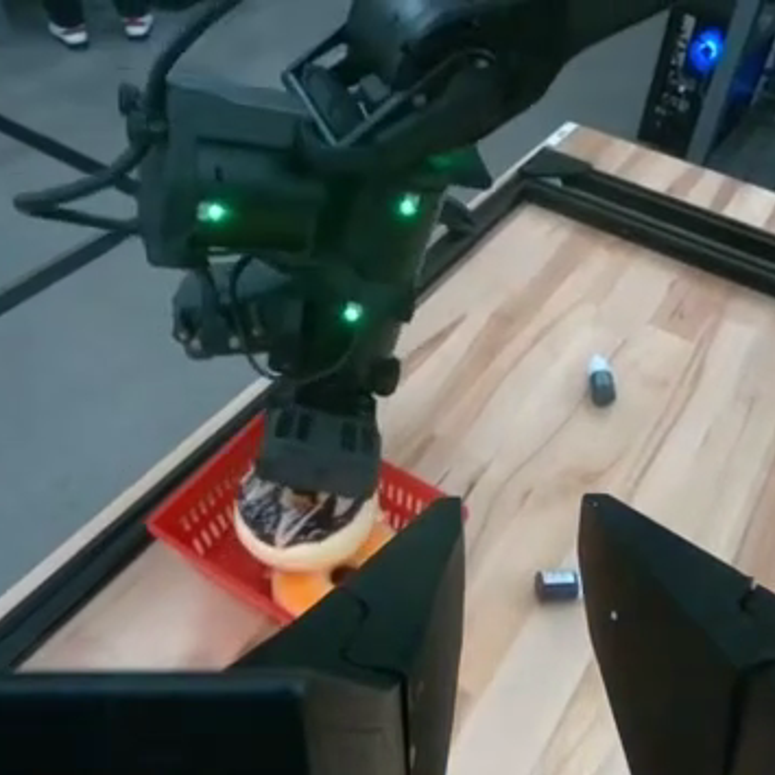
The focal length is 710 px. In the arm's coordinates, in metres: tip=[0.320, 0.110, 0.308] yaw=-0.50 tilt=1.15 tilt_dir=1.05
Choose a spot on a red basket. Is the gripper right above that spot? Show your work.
Red basket: at (191, 520)
Going straight down, the gripper lands: below the picture
Gap right in the picture ≈ -0.163 m
Gap up in the picture ≈ 0.189 m
Picture right, in the arm's axes = (cos(yaw), sin(yaw)) = (cos(-0.50), sin(-0.50)) = (0.878, -0.479)
Picture up, in the arm's axes = (-sin(yaw), cos(yaw)) = (0.479, 0.878)
Move = gap right × picture right + gap up × picture up = -0.163 × (0.878, -0.479) + 0.189 × (0.479, 0.878) = (-0.053, 0.244) m
New position = tip + move = (0.320, 0.110) + (-0.053, 0.244) = (0.267, 0.354) m
Distance to move = √((-0.053)² + 0.244²) = 0.250 m
Lined up (within 0.02 m)? 0.250 ≥ 0.02, so no
